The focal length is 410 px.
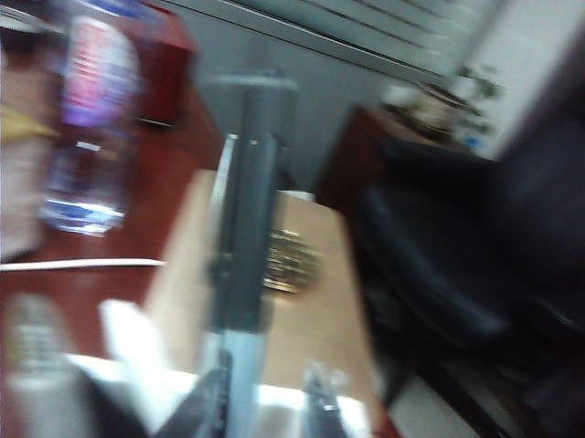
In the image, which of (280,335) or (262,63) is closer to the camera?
(280,335)

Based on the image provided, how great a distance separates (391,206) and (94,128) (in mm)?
940

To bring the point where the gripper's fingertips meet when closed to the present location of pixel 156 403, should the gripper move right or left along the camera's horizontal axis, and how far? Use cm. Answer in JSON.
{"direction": "left", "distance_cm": 2.7}

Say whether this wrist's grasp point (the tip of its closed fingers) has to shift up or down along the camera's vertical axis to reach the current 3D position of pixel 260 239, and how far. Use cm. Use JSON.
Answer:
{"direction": "up", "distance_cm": 3.4}

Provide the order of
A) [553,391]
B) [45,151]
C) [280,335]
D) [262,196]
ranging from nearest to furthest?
[262,196], [280,335], [45,151], [553,391]

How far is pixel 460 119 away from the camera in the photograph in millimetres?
1491

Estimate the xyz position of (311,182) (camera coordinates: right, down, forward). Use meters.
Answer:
(0.044, -0.153, 1.661)

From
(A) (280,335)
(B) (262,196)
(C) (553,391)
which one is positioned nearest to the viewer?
(B) (262,196)

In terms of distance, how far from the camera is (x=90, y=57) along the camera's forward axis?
231mm

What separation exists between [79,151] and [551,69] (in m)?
1.432

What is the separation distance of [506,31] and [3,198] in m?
1.610

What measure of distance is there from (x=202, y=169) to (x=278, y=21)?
0.976 m

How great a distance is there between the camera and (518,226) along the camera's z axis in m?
1.208

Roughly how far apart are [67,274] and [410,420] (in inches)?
49.63

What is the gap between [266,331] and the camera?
16.1 centimetres

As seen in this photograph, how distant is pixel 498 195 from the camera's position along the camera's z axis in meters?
1.276

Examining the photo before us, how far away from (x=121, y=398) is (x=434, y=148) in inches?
48.25

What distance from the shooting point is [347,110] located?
1521 mm

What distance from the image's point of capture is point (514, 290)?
1.009 meters

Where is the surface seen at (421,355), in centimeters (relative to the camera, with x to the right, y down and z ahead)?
(35.1, 39.2, 120.3)

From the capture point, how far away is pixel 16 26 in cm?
50.6

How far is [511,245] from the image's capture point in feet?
3.980

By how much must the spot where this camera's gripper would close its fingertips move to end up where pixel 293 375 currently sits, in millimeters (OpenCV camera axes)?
(7, 18, 54)

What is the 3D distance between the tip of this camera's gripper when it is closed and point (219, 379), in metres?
0.009

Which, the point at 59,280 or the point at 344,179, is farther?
the point at 344,179

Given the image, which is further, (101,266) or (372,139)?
(372,139)

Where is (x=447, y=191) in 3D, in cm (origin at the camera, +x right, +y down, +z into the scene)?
(45.8, -9.0, 129.3)
